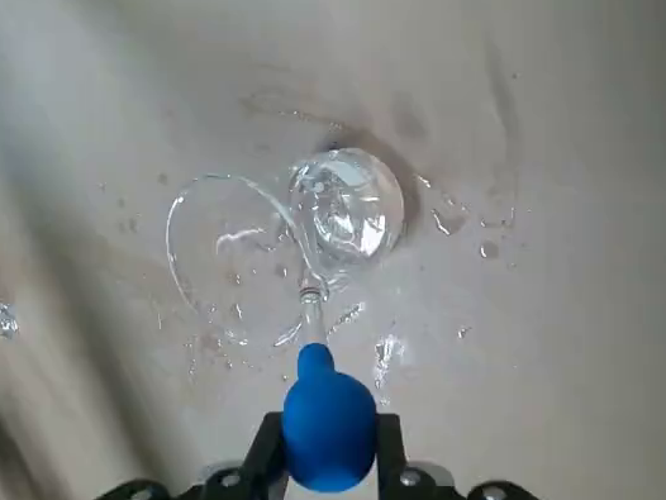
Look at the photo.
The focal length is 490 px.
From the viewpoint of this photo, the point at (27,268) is 0.608 m away.
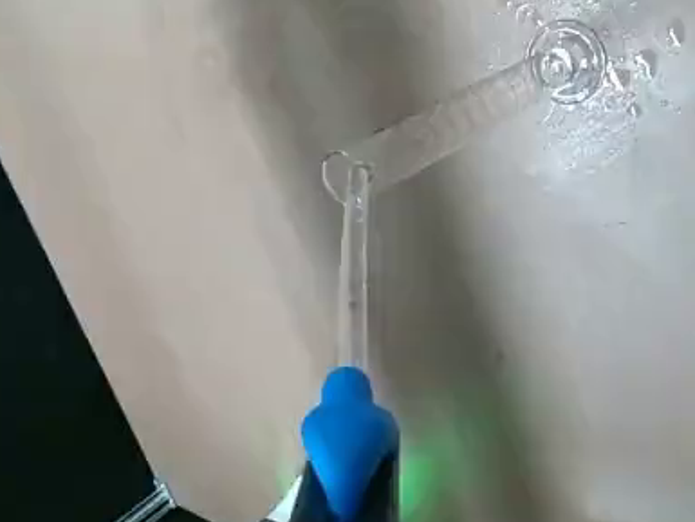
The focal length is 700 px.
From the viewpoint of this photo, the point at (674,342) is 0.533 m away.
